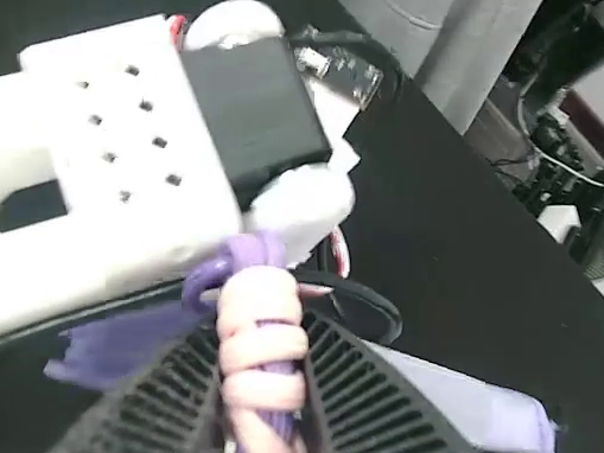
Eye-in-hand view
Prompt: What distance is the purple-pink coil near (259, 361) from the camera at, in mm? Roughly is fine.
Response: About 101 mm.

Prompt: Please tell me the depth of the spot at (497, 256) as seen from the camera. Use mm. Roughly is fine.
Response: It's roughly 424 mm from the lens.

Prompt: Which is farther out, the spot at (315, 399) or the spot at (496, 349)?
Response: The spot at (496, 349), by depth.

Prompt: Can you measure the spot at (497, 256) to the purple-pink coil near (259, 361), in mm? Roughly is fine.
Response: Around 362 mm, point to point.

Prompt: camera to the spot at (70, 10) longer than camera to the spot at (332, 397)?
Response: yep

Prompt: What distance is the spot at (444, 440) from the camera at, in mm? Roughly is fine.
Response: Approximately 85 mm.

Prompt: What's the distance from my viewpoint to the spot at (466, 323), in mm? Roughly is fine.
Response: It's roughly 391 mm from the lens.

